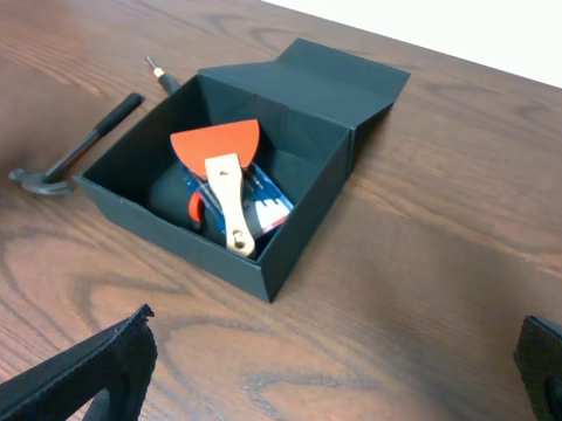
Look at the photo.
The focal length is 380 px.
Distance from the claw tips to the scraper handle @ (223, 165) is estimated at 0.325m.
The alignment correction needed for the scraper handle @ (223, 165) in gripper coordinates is 0.114m to the left and 0.050m down.
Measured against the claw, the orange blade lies left.
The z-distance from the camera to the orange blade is 0.411m.
